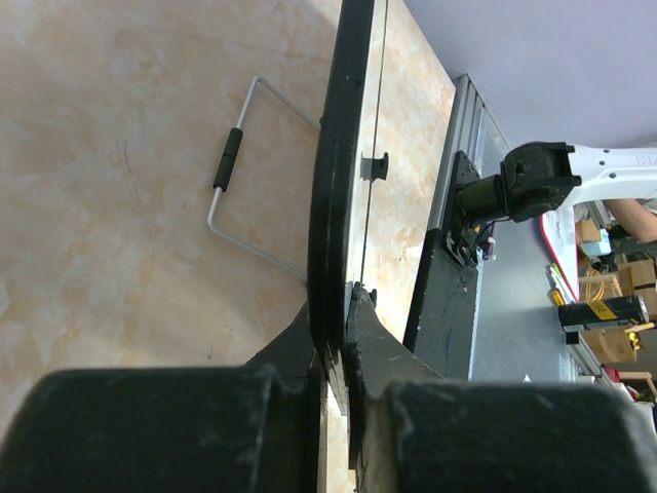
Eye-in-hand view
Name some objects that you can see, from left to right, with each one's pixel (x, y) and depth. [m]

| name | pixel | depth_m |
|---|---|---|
| bent metal wire handle | [227, 161] | 0.299 |
| yellow marker | [601, 309] | 0.752 |
| cardboard box | [611, 345] | 2.369 |
| black cylindrical can | [611, 312] | 0.737 |

